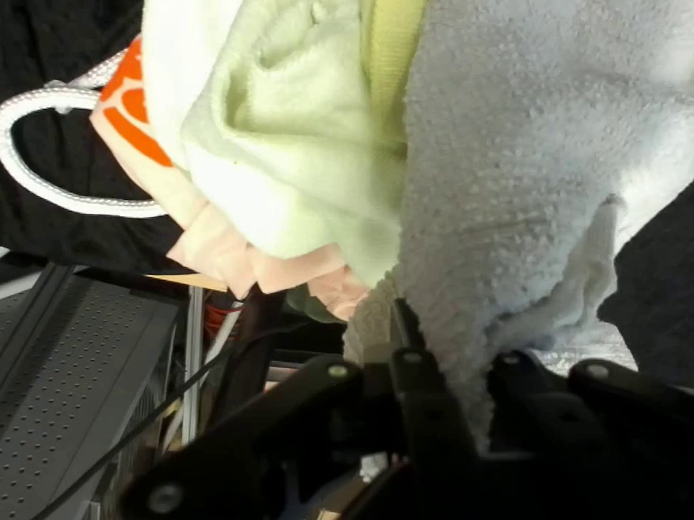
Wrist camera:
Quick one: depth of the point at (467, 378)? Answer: 12.8 cm.
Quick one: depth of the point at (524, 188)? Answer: 14.7 cm.
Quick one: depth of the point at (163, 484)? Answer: 8.5 cm.
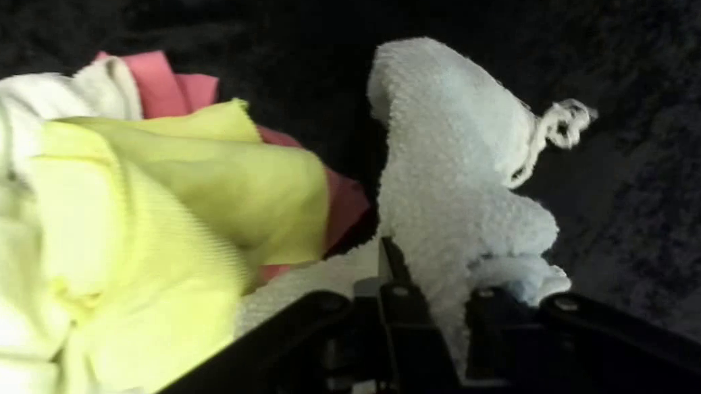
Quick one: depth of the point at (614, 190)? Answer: 42.1 cm.
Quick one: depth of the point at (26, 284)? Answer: 23.8 cm.
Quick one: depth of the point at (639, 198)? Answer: 42.6 cm.
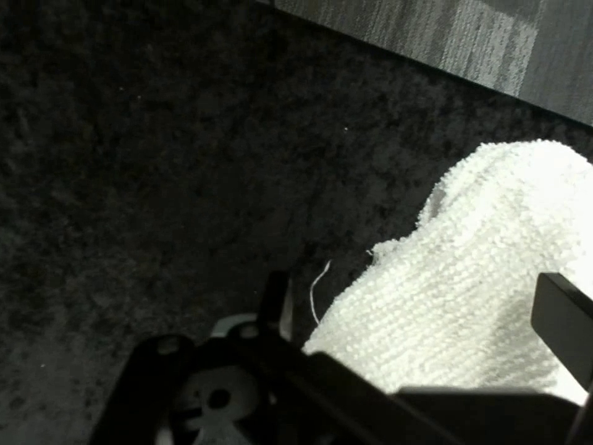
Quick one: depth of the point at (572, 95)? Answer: 136.2 cm.
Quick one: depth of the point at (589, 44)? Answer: 136.5 cm.
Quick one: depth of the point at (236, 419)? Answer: 11.5 cm.
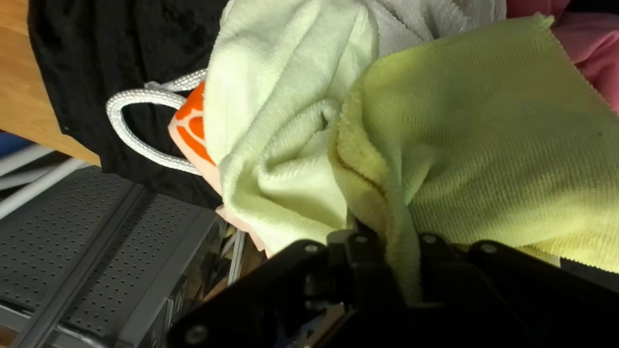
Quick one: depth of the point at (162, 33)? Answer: 33.1 cm.
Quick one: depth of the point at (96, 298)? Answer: 90.1 cm.
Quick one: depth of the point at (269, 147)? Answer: 21.0 cm.
